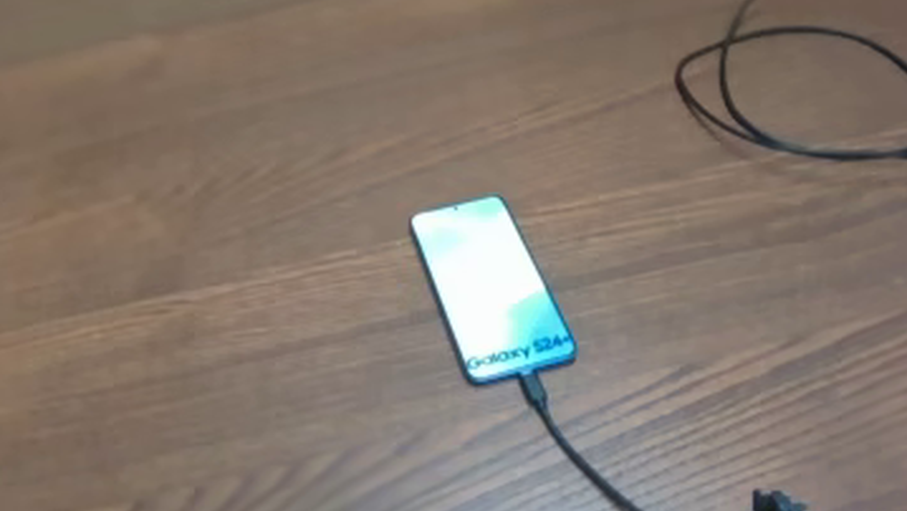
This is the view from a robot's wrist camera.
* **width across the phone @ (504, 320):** 7.5 cm
